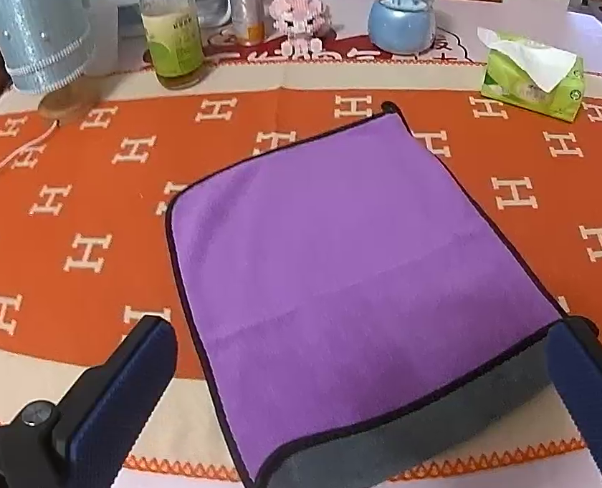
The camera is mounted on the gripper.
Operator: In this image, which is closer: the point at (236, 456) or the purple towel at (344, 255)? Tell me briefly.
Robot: The point at (236, 456) is closest.
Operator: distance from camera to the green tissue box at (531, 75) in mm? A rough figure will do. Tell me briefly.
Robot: The depth is 436 millimeters.
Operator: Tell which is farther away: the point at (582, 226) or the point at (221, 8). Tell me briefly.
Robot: The point at (221, 8) lies farther out.
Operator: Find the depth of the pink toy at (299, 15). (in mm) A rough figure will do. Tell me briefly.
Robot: Maybe 562 millimeters.
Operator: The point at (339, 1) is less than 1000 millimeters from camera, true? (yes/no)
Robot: Yes
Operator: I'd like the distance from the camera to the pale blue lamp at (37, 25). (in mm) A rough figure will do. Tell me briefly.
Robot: About 418 millimeters.
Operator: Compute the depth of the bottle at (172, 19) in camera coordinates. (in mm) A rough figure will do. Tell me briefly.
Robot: About 480 millimeters from the camera.
